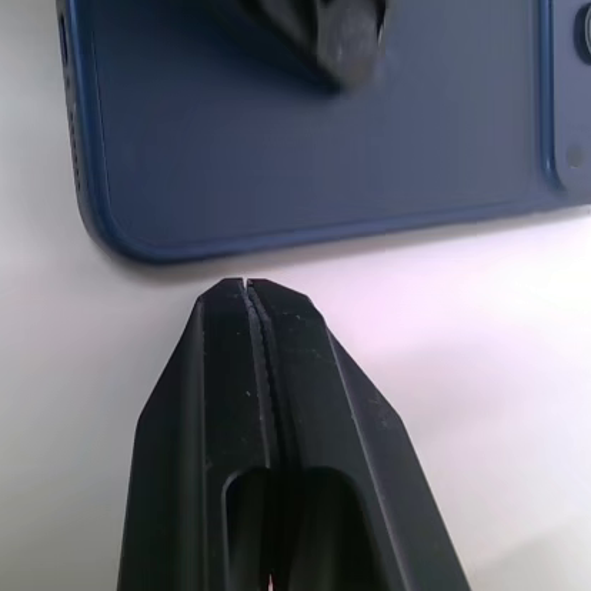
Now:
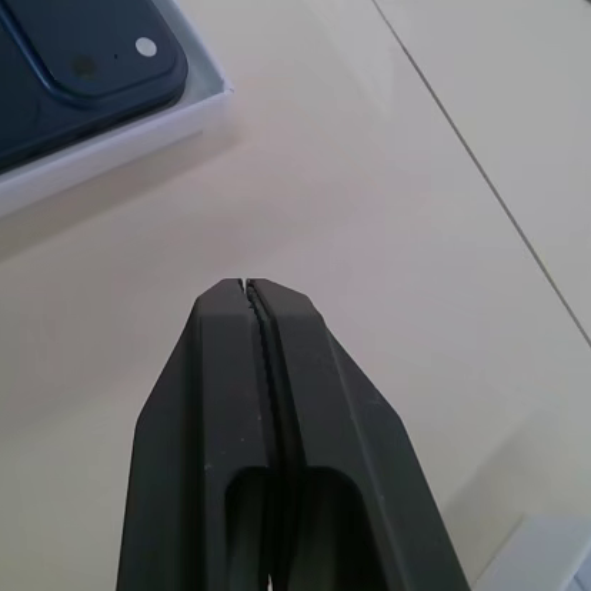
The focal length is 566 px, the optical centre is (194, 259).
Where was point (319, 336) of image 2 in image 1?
on the gripper
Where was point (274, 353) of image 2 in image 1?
on the gripper
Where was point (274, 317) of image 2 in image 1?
on the gripper
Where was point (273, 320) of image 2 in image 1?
on the gripper
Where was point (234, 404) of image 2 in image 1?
on the gripper
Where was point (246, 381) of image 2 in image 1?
on the gripper
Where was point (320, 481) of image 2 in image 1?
on the gripper
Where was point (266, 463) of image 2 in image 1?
on the gripper
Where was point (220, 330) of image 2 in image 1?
on the gripper
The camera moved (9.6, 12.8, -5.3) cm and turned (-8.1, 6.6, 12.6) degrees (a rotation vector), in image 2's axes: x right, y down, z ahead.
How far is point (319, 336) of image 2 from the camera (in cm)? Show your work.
In image 1: it moves with the camera, so can't triangulate
Estimated depth ≈ 7.4 cm
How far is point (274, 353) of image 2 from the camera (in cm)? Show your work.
In image 1: it moves with the camera, so can't triangulate
Estimated depth ≈ 7.2 cm
